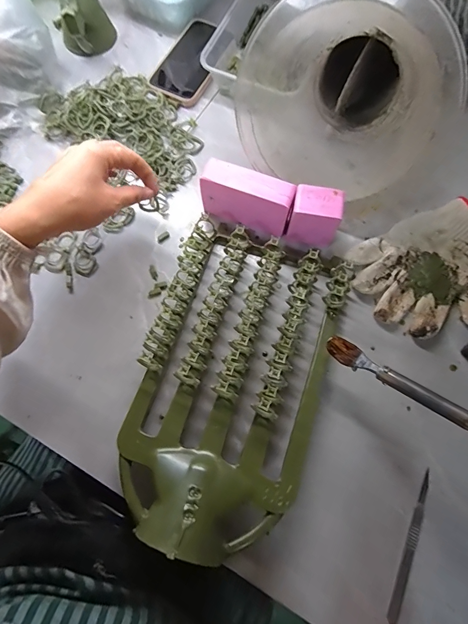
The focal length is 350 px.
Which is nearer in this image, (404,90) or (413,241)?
(404,90)

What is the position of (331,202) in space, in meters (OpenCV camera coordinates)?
(0.108, -0.121, 0.386)

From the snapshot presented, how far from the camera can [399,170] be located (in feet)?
1.23

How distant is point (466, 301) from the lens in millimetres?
418

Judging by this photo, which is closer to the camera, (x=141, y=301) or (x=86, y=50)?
(x=141, y=301)

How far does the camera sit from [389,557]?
0.35 metres

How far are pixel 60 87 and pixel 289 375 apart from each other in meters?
0.51

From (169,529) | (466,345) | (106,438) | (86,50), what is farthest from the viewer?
(86,50)

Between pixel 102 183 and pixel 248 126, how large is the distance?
0.641 feet

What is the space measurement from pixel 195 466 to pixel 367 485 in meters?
0.19

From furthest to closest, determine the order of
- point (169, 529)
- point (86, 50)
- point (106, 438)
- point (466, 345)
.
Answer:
point (86, 50), point (466, 345), point (106, 438), point (169, 529)

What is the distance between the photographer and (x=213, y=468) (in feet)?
1.06

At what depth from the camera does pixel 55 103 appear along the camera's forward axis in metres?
0.49

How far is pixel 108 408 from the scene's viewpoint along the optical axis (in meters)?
0.39

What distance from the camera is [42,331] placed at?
16.19 inches

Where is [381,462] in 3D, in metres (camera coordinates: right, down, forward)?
(0.158, 0.160, 0.372)

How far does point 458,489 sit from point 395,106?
428 mm

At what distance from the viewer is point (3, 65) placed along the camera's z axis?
0.45 meters

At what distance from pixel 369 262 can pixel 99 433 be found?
0.37 m

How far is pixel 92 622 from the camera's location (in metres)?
0.30

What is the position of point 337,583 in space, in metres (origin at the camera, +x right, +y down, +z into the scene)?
(0.102, 0.267, 0.343)

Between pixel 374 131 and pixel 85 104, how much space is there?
382mm

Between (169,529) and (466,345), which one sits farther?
(466,345)
